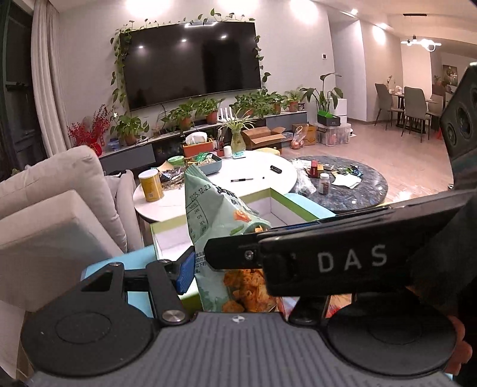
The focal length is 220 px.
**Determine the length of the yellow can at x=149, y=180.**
Roughly 128 millimetres.

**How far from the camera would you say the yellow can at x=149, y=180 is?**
Somewhere near 833 millimetres.

